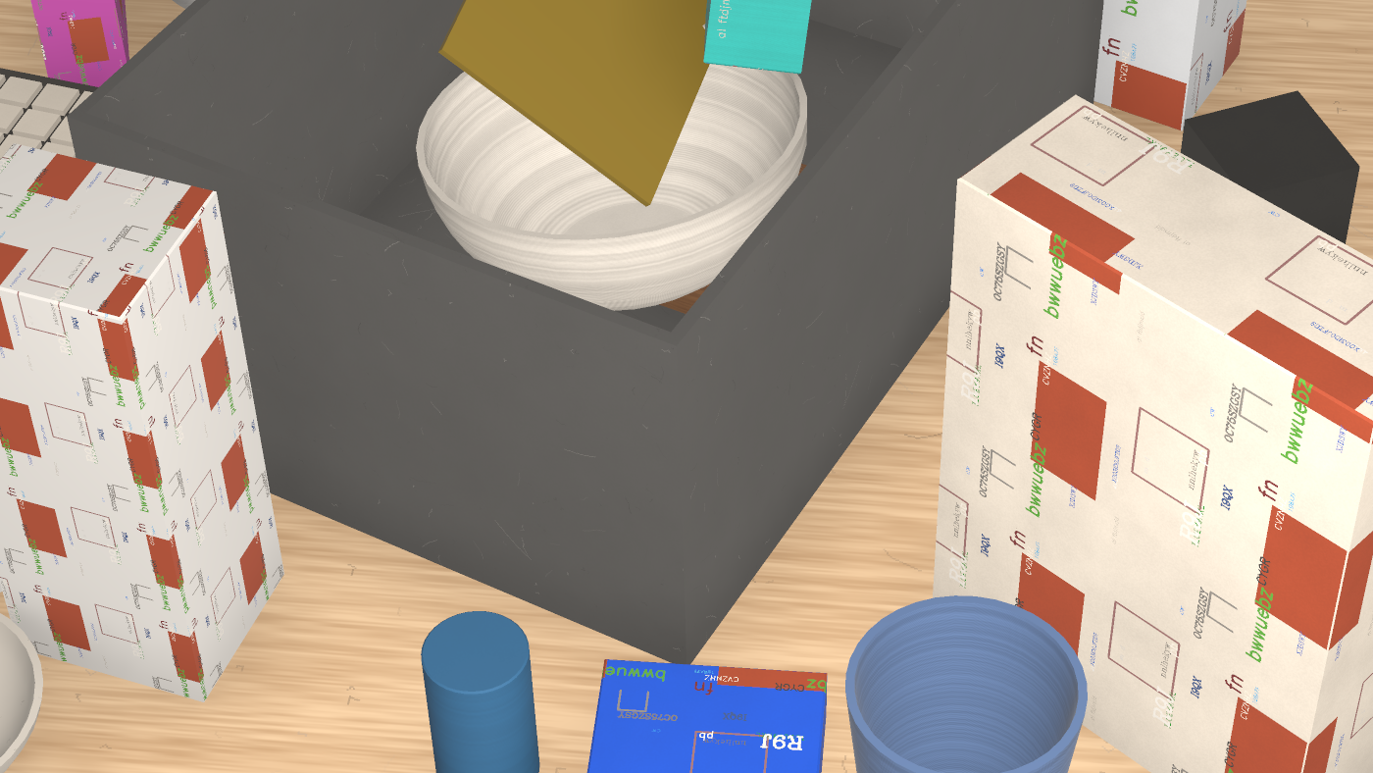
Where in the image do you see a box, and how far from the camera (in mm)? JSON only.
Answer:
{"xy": [127, 427], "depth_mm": 988}

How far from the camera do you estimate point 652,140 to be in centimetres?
115.7

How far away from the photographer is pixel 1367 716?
1.010m

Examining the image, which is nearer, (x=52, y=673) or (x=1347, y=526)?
(x=1347, y=526)

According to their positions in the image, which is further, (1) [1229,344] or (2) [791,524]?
(2) [791,524]

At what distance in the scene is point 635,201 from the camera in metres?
1.203

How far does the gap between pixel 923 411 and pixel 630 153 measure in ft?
0.537

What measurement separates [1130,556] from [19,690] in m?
0.414

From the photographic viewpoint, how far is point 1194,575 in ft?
3.195

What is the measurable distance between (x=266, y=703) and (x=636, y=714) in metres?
0.146

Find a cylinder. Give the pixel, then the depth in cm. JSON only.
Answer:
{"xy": [480, 695], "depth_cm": 100.5}

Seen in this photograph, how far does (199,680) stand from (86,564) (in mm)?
63

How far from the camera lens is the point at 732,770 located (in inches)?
40.50

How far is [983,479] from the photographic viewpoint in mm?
1035

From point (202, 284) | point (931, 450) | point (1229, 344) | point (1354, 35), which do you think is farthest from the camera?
point (1354, 35)

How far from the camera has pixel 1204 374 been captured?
91.4 centimetres

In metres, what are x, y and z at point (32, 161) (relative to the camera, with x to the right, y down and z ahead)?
(-0.228, -0.078, 1.007)

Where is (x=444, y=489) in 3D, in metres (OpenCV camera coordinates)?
(-0.092, 0.039, 1.101)

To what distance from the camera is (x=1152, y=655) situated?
3.333 feet
